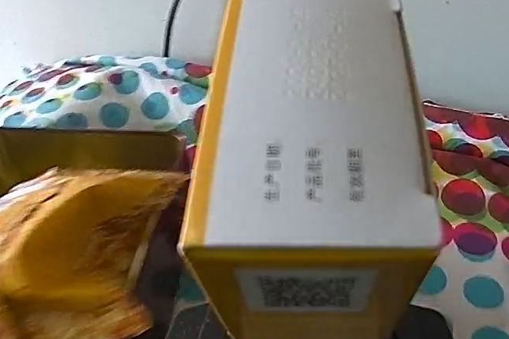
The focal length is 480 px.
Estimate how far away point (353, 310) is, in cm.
6.8
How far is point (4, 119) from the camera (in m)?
0.34
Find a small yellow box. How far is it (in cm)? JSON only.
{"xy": [313, 226], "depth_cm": 5.4}
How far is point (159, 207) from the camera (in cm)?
21.7
